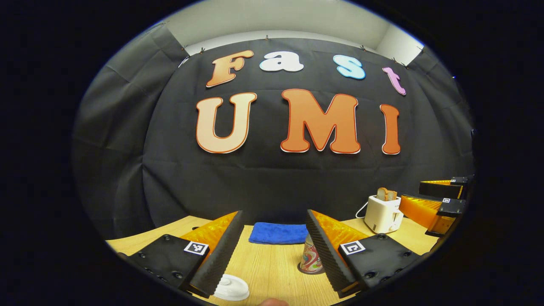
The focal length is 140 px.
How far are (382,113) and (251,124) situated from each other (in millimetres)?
676

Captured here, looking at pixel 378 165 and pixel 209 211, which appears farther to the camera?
pixel 209 211

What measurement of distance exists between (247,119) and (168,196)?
61.2 cm

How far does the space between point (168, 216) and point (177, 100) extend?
738 mm

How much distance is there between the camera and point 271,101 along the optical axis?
565mm

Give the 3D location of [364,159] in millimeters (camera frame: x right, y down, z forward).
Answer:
(407, 21, 511)

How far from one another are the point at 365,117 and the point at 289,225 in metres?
0.673

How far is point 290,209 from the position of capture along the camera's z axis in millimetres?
559

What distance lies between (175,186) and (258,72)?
0.793 metres

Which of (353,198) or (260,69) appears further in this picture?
(260,69)

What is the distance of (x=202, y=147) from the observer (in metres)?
0.567

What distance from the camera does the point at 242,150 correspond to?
0.569 meters

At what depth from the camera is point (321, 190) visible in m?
0.547

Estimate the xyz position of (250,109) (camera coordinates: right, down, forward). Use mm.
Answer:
(-101, -235, 572)

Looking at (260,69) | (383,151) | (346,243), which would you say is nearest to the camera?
(346,243)

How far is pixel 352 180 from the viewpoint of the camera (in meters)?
0.520

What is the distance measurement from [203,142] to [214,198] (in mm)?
303

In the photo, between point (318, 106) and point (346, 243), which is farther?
point (318, 106)

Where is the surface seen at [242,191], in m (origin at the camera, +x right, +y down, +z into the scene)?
(-0.136, 0.181, 0.567)

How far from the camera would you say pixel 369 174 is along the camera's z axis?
0.505 metres

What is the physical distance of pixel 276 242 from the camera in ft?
1.336

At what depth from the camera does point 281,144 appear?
553 millimetres

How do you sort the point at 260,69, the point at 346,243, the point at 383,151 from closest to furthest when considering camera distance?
the point at 346,243 < the point at 383,151 < the point at 260,69
